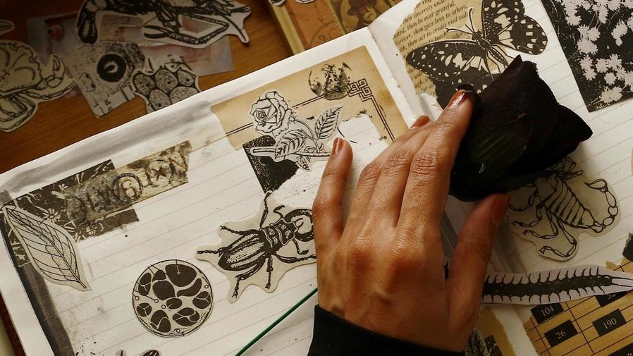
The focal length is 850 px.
Tell me the distance from the camera to the spot at 184,25. Measure in mm. No need to be exact. Number only. -> 523
If I'm looking through this camera, how far away is the lobster cutout at pixel 170,1 (mm)? No need to be exact. Number only. -> 524
camera to the aged paper scrap at pixel 312,101 distance pls
Measure in mm. No need to be exact. Number only. -> 483
What distance separates the aged paper scrap at pixel 312,101 from the lobster cutout at pixel 170,1 (mm)? No need to be exact. Number only. -> 120
the depth at the spot at 205,211 (mm)? No need to be exact. Number only. -> 474
What is the Euclidean distance between the spot at 511,335 and the spot at 184,25 (mm)? No need to be exact. Number only. -> 272
Less than 890 millimetres from the camera: is that where the spot at 4,268 is? Reply YES or NO. -> YES.
